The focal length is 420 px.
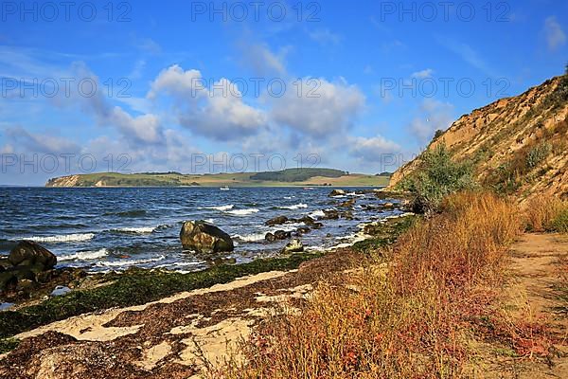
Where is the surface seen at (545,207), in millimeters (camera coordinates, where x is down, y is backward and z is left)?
(668, -15242, -9472)

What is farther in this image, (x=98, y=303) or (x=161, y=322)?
(x=98, y=303)

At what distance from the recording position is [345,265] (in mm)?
11797

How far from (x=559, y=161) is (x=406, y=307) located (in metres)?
20.1

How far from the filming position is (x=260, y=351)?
4793 mm

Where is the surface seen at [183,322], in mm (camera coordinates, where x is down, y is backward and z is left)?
(2793, -8844, 2117)

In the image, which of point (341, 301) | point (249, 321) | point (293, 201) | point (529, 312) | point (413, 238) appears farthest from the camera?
point (293, 201)

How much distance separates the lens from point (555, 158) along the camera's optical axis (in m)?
21.8

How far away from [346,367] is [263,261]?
14265 millimetres

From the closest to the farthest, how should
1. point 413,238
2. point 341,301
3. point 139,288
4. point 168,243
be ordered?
point 341,301 → point 413,238 → point 139,288 → point 168,243

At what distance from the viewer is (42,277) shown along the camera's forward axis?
53.1 ft

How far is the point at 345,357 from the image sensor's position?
4.44 metres

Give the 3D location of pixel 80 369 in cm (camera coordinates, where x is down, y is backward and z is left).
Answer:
(271, -636, 307)

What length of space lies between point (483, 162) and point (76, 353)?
43065mm

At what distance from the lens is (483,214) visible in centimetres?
1294

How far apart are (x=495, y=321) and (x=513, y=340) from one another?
2.57ft

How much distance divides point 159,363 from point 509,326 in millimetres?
5320

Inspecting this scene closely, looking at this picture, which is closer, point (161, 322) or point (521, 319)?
point (521, 319)

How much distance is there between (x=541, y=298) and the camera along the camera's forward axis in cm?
761

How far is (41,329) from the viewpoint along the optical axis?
10062 mm

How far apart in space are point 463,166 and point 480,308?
64.9ft

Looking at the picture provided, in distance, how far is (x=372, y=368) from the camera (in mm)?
3834

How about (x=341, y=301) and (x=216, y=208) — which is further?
(x=216, y=208)
